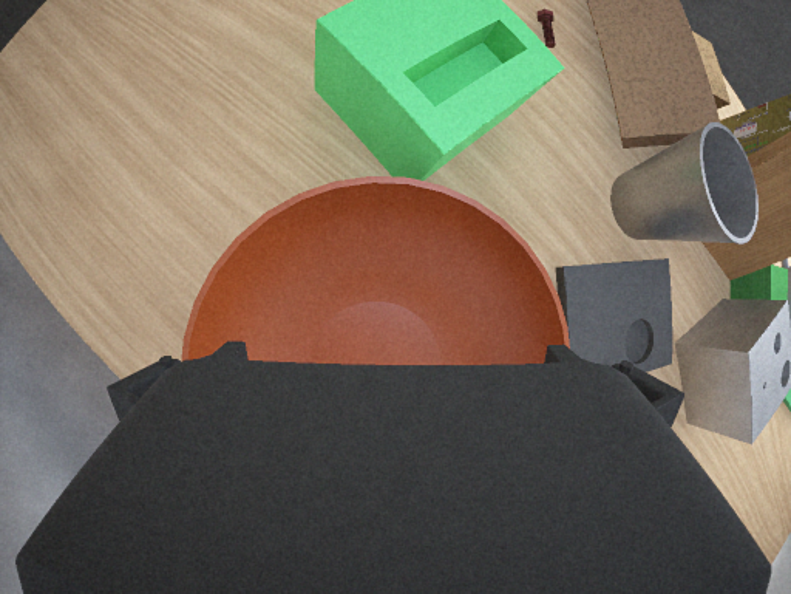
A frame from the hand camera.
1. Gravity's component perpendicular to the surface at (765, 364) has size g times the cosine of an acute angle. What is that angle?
0°.
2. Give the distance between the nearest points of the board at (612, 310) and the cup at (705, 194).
14 mm.
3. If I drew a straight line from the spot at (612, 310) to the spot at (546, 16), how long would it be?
220 mm.
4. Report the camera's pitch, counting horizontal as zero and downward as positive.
79°.
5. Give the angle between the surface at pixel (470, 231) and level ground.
62°.
